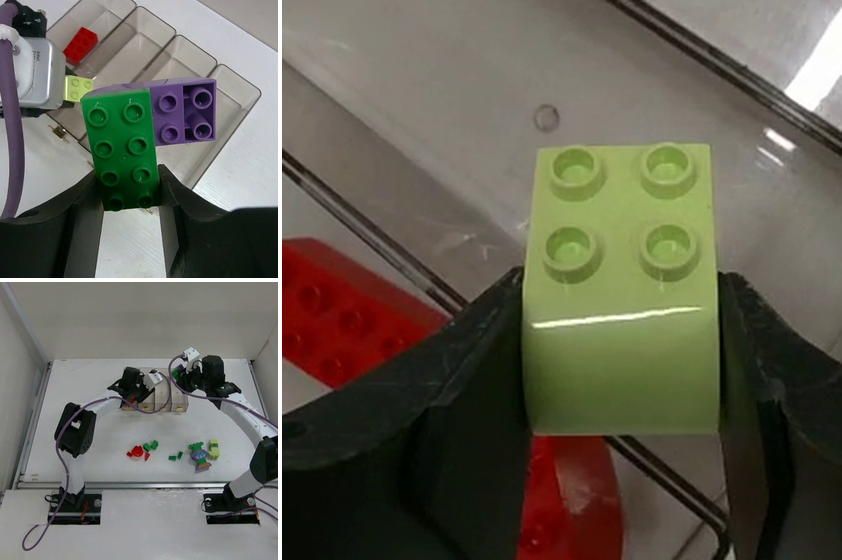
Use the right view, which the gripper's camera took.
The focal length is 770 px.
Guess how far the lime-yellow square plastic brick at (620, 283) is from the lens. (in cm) Approximately 12.5 cm.
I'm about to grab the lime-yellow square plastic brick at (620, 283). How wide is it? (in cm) 3.1 cm
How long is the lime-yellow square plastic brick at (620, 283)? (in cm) I make the lime-yellow square plastic brick at (620, 283) about 5.0 cm.
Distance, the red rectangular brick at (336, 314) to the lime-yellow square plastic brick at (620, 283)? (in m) Just about 0.142 m.
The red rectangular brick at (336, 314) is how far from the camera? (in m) It's roughly 0.232 m from the lens.
